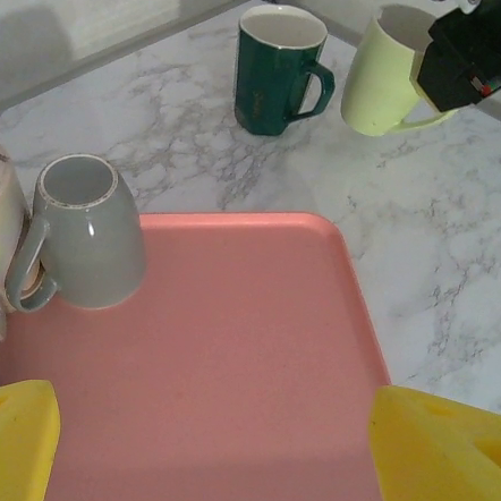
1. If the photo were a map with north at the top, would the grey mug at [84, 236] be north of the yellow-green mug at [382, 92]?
No
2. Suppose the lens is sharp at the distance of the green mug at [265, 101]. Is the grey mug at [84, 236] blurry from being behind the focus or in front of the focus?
In front of the focus
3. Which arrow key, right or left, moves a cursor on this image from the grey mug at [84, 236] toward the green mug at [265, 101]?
Right
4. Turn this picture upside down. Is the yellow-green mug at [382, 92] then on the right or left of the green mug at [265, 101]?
Left
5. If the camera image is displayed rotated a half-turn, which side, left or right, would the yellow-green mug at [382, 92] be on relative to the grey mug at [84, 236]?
Left
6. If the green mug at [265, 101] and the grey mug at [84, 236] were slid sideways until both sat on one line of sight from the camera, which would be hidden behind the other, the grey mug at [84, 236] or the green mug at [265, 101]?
The green mug
